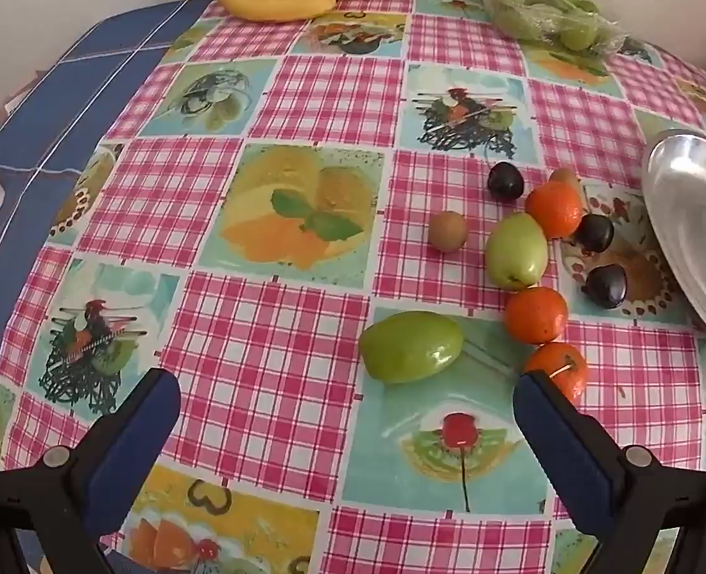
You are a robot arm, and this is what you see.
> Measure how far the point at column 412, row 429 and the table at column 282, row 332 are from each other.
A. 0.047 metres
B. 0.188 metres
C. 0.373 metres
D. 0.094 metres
D
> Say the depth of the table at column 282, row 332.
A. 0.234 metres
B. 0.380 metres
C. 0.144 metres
A
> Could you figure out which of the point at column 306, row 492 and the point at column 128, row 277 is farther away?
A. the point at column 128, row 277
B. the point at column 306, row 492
A
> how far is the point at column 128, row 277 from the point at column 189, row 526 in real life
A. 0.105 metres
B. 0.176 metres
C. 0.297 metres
B
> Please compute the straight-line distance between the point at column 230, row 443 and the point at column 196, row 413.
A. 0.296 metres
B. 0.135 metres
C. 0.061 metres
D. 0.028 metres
D
